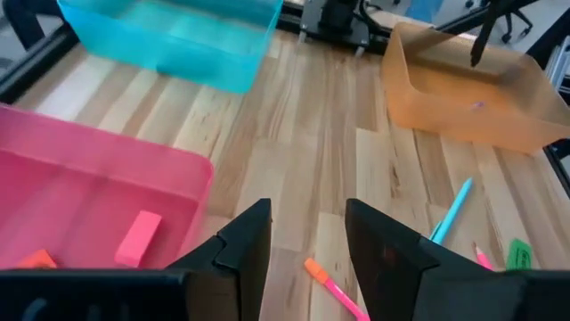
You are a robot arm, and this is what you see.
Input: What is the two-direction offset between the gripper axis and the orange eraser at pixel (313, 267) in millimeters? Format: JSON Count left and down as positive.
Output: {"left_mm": -15, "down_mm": 132}
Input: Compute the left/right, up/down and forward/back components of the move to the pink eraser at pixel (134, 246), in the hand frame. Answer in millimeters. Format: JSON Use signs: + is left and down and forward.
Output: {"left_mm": 147, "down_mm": 102, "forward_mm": 118}
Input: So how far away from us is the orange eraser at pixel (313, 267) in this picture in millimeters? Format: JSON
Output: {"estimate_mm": 275}
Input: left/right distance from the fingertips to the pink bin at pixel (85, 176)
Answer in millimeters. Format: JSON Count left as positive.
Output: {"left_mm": 215}
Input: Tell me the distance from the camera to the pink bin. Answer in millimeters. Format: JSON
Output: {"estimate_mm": 291}
